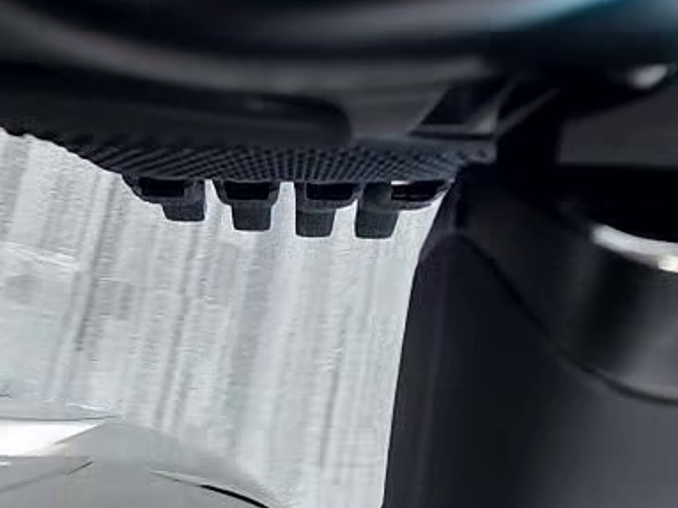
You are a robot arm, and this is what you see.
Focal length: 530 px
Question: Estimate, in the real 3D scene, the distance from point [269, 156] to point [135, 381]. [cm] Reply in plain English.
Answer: The Euclidean distance from point [269, 156] to point [135, 381] measures 58.4 cm.

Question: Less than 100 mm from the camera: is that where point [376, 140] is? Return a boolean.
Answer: True

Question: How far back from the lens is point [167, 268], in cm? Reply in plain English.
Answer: The estimated depth of point [167, 268] from the camera is 62.4 cm.

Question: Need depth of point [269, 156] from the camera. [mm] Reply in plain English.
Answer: Point [269, 156] is at a depth of 75 mm.

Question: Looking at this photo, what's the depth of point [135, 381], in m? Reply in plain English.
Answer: Looking through the camera, point [135, 381] is about 0.589 m away.

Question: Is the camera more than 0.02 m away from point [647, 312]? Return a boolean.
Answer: True

